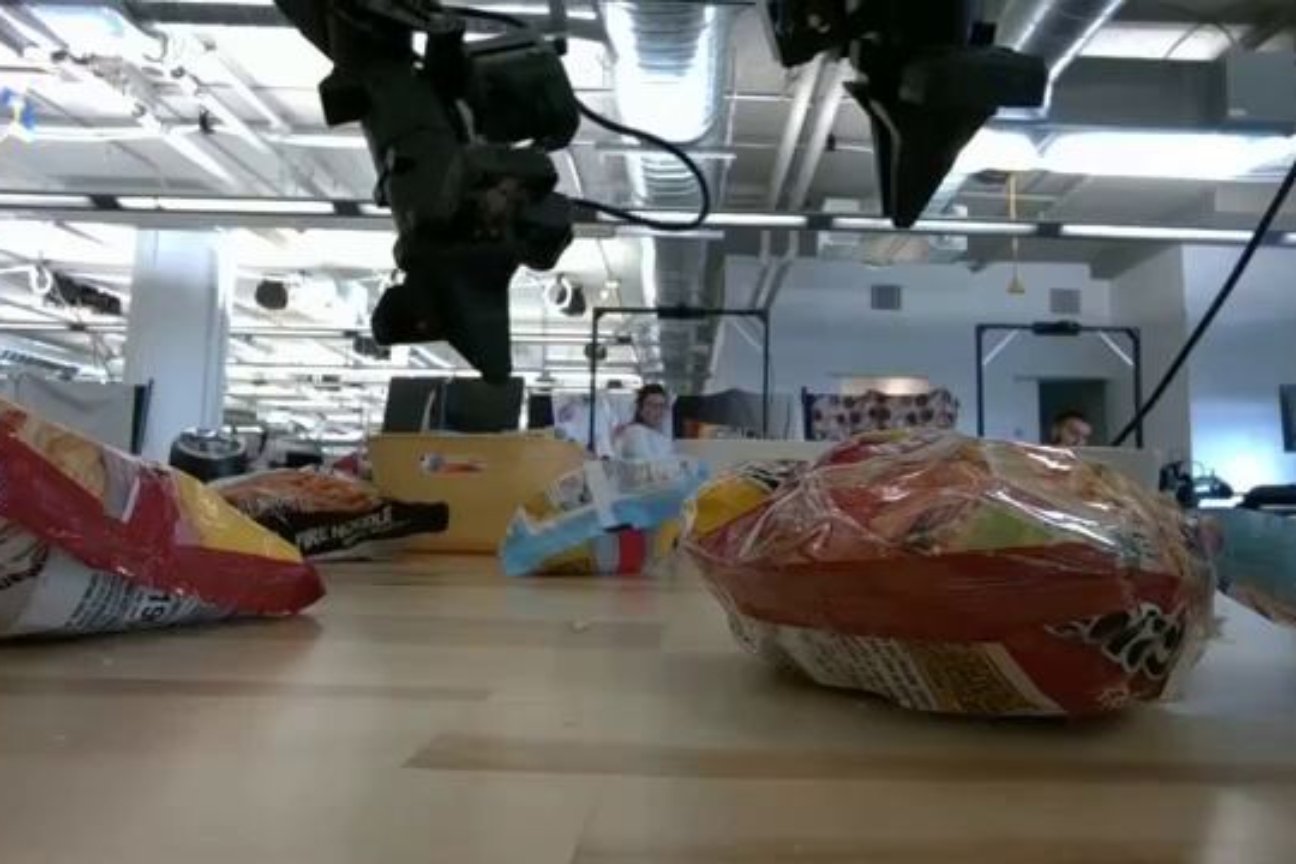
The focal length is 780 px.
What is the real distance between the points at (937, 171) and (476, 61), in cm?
30.4
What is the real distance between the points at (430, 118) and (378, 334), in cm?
14.1
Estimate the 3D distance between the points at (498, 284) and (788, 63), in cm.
20.4
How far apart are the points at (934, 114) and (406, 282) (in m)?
0.322
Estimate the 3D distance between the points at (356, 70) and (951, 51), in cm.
35.2
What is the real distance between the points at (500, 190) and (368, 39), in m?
0.148
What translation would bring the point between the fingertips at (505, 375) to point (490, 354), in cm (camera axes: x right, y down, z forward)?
-0.6, -1.2, -0.8
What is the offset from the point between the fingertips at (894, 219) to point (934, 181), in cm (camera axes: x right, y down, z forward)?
1.3, -1.1, -3.4
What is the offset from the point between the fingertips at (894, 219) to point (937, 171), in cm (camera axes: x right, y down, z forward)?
1.3, -1.5, -3.9
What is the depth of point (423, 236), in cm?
47.0
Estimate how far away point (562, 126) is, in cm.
52.1
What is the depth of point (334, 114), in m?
0.492
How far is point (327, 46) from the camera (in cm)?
49.6
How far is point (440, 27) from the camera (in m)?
0.472
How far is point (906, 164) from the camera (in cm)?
40.8
